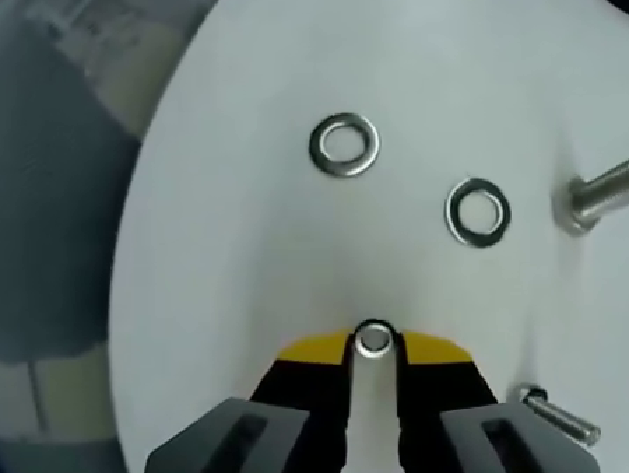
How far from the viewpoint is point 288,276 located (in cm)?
13.8

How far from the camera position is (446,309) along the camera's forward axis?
4.85 inches

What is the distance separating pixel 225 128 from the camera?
0.520ft

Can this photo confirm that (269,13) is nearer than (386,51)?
No

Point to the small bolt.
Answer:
(558, 417)

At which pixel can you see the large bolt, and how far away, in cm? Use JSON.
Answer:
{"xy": [614, 188], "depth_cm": 7.5}

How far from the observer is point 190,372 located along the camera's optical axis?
0.14 metres

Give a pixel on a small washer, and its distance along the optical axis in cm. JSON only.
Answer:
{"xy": [372, 339], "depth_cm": 12.6}

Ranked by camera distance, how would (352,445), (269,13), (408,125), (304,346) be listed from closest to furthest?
1. (304,346)
2. (352,445)
3. (408,125)
4. (269,13)

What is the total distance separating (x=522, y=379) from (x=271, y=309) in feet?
0.42

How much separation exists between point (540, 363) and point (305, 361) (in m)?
0.12

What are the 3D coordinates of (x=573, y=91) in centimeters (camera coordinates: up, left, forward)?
(9.6, -17.4, 12.6)

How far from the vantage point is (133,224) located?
0.16m

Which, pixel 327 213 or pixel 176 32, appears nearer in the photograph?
pixel 327 213

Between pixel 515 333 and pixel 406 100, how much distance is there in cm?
13.6

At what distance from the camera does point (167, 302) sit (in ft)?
0.48

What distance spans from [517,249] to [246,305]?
0.443ft

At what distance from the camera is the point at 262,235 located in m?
0.14

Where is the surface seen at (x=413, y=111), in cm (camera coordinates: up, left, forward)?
(6.6, -5.1, 14.1)

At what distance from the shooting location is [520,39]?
0.453 ft
